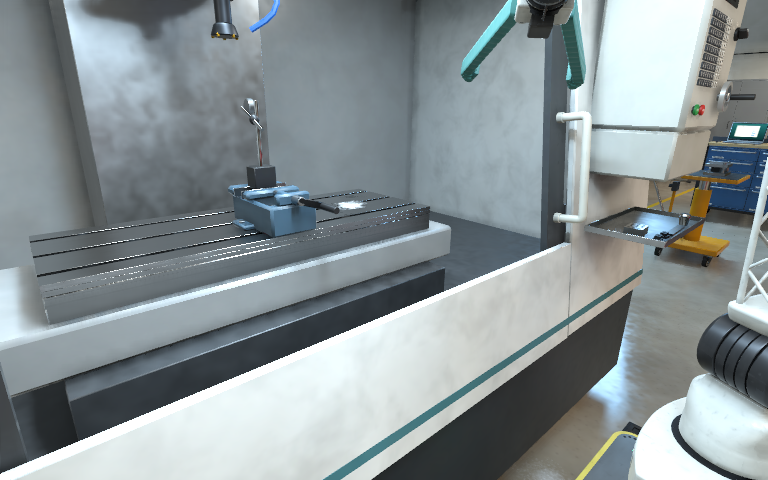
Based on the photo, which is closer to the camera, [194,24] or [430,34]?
[194,24]

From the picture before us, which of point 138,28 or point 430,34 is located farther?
point 430,34

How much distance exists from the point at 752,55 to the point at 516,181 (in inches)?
322.74

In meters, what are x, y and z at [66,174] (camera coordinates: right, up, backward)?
(-1.196, 0.247, -1.557)

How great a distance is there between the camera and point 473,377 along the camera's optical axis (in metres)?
1.05

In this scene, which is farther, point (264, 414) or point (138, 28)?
point (138, 28)

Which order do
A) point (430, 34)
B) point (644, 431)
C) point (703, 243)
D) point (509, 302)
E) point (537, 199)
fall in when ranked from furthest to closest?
1. point (703, 243)
2. point (430, 34)
3. point (537, 199)
4. point (509, 302)
5. point (644, 431)

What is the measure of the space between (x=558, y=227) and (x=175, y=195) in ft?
4.37

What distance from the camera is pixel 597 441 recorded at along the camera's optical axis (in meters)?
1.65

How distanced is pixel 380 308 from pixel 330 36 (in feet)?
5.23

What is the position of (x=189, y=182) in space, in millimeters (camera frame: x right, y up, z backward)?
(-716, 212, -1522)

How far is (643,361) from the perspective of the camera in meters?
2.18

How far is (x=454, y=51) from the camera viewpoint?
7.600 ft

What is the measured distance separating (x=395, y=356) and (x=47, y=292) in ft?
2.12

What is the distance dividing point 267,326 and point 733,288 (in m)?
3.59

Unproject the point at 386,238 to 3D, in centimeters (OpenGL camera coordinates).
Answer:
(0.8, 0.5, -125.2)

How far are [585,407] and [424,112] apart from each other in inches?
71.60

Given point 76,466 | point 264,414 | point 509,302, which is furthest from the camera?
point 509,302

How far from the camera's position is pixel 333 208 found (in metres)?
0.97

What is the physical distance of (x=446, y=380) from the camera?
981mm

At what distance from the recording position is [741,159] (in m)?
4.61

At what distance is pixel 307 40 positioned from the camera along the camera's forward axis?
206.2 cm

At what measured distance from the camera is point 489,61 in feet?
7.11
